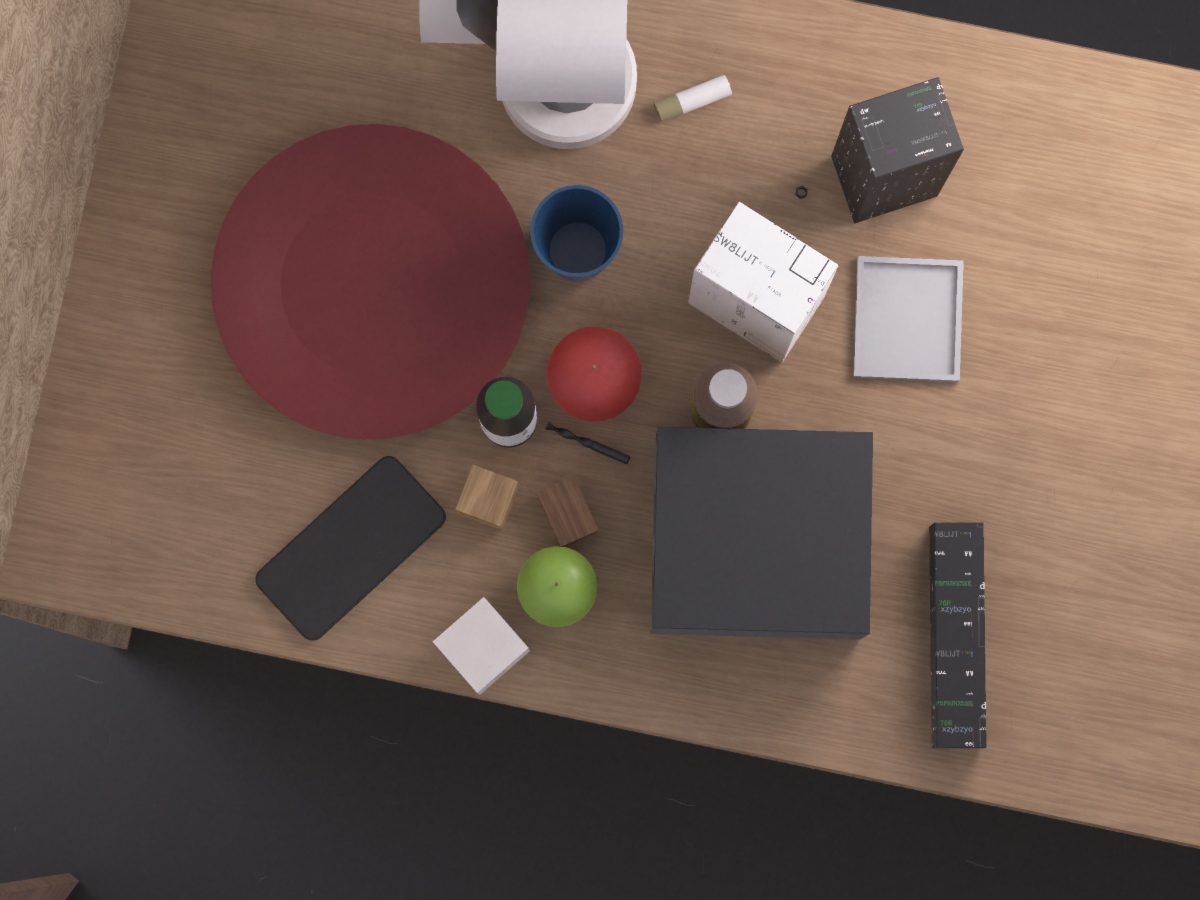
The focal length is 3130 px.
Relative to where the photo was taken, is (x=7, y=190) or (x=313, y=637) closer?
(x=7, y=190)

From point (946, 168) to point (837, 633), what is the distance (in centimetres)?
38.6

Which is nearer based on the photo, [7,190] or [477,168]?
[7,190]

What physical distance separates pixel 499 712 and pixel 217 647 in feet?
1.02

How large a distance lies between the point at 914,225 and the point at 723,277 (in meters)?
0.25

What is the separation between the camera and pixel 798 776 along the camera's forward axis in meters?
3.36

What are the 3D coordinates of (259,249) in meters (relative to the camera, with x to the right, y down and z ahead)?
(-0.288, -0.170, 2.649)

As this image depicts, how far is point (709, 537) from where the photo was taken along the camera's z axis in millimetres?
2537

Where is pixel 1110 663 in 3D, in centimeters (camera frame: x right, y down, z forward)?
(42.8, 17.9, 262.2)

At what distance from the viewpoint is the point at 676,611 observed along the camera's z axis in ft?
8.30

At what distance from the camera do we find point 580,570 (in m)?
2.58

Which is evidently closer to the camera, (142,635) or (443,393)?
(443,393)

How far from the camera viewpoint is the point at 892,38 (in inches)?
105.50

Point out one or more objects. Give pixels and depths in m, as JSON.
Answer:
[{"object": "phone", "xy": [350, 548], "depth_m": 2.624}, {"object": "cube", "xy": [481, 646], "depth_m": 2.568}]

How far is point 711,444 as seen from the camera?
2.55 meters

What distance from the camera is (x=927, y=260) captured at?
264.9 centimetres

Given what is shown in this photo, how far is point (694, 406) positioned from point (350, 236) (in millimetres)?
335

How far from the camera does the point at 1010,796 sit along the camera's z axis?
2.61 metres
